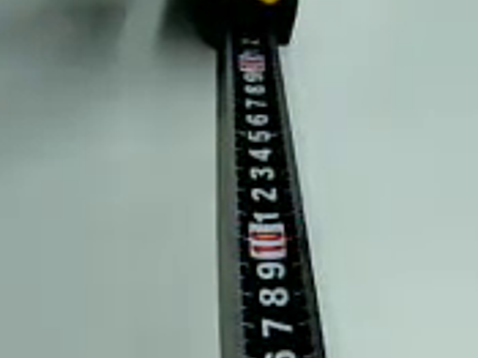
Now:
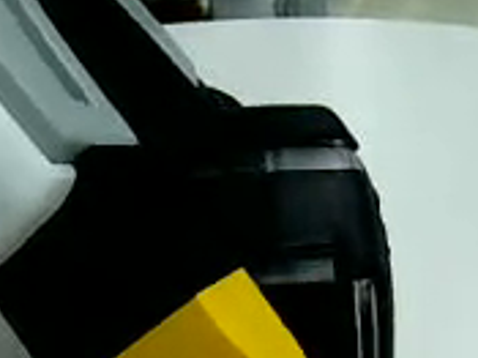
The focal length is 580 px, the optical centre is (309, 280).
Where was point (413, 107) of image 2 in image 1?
out of view
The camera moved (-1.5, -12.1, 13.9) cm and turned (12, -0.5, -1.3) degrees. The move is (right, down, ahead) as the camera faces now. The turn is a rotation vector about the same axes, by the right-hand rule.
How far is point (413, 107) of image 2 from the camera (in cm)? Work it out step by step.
Match in image 1: out of view, so can't triangulate
Estimated depth ≈ 33.3 cm
